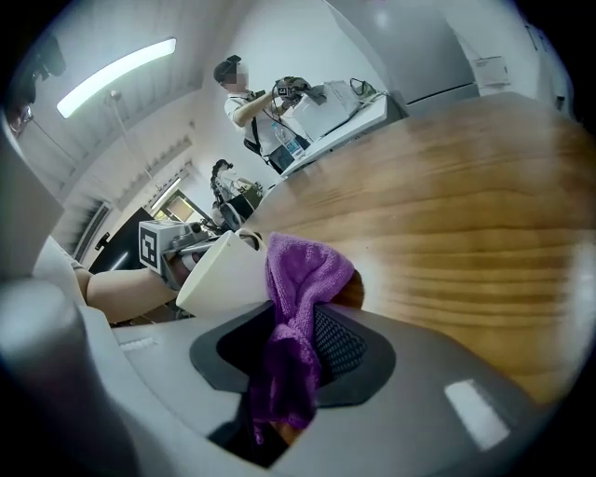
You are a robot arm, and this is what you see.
the surface at 416,145 depth	16.8 cm
the surface at 335,217 range from camera	19.8 cm
the surface at 229,303 z distance from camera	10.0 cm
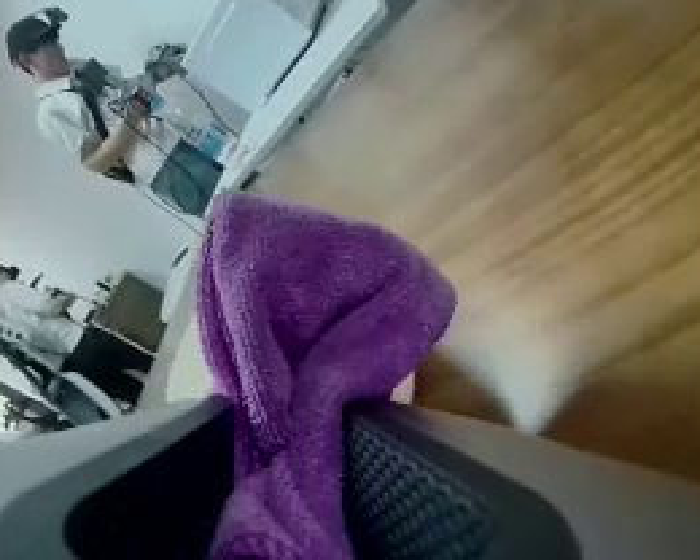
the surface at 494,76 depth	26.1 cm
the surface at 448,144 range from camera	27.3 cm
the cloth at 300,321 z distance from camera	10.7 cm
